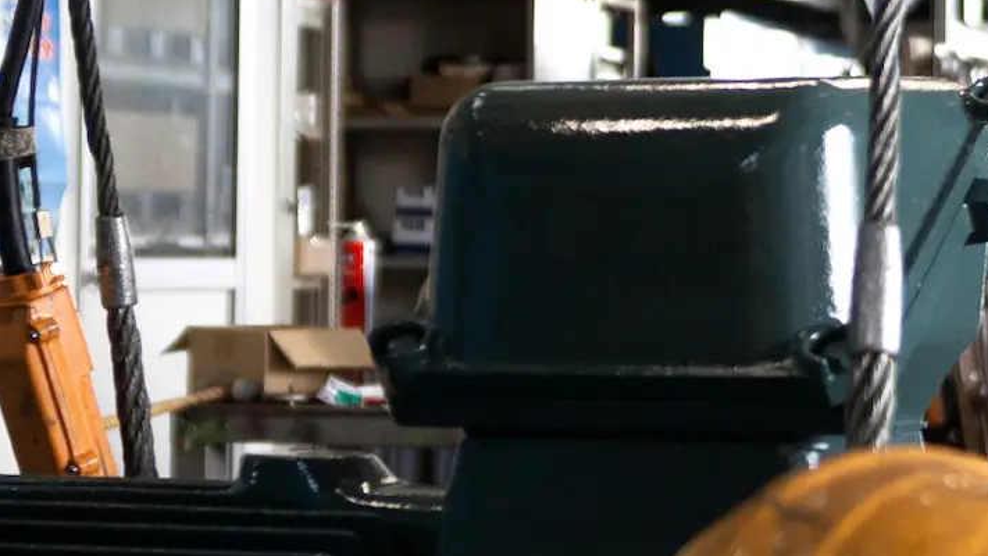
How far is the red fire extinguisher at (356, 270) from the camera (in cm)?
702.0
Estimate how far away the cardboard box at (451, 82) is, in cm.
737.5
